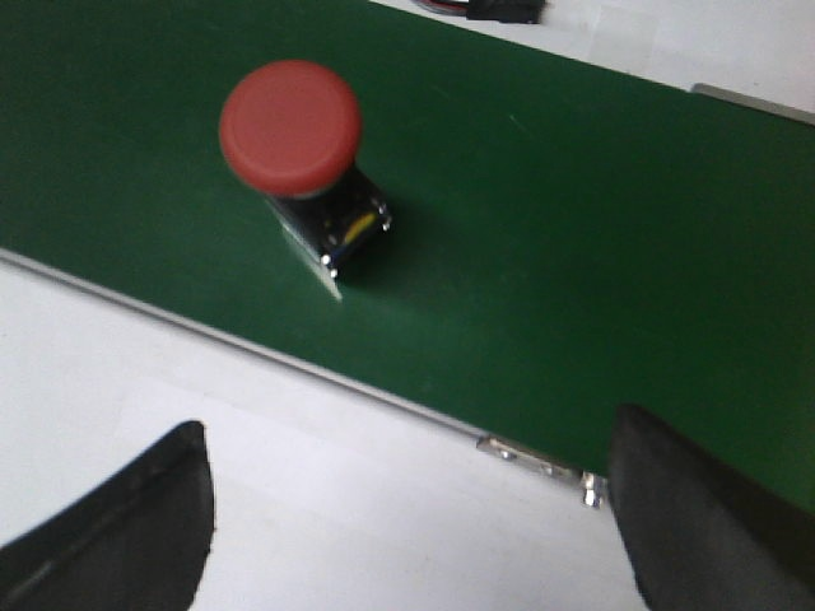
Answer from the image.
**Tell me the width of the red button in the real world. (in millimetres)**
Approximately 35 millimeters

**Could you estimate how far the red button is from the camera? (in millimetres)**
Approximately 159 millimeters

